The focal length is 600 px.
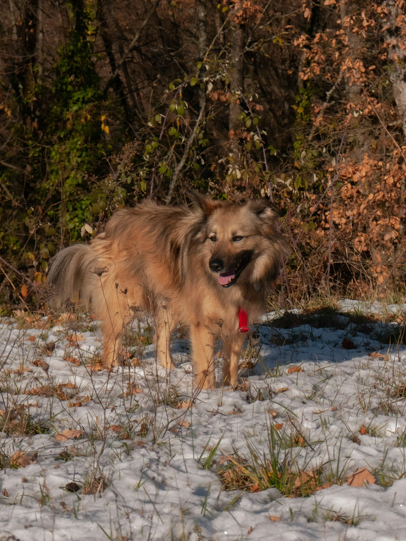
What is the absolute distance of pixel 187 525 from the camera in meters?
2.26

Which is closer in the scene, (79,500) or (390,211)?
(79,500)

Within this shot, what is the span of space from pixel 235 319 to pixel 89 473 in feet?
6.82

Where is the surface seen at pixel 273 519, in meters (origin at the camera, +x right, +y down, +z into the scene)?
(0.27, 0.95, 2.32)

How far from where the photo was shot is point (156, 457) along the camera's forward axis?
9.42ft

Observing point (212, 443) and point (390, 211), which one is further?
point (390, 211)

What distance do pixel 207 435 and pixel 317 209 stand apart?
7.11m

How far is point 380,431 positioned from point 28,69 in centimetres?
1417

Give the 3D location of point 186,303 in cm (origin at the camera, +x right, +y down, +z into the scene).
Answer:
(-13, 26, 475)

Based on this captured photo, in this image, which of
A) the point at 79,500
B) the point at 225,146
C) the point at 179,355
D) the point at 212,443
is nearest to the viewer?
the point at 79,500

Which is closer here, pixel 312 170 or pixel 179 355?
pixel 179 355

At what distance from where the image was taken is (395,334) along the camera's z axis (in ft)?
17.5

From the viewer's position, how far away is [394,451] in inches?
111

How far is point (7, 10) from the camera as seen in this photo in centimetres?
1570

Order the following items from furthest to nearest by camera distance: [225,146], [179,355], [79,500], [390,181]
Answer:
[225,146], [390,181], [179,355], [79,500]

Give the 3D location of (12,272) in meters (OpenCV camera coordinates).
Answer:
(-3.60, 0.03, 11.41)

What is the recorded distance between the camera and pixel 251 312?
15.1 feet

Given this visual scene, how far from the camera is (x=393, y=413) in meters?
3.32

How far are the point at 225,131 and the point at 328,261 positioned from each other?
28.8ft

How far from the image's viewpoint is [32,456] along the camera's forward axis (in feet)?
9.39

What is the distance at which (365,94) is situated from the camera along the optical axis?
870cm

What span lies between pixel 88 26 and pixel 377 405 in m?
13.4

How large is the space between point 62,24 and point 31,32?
81 centimetres
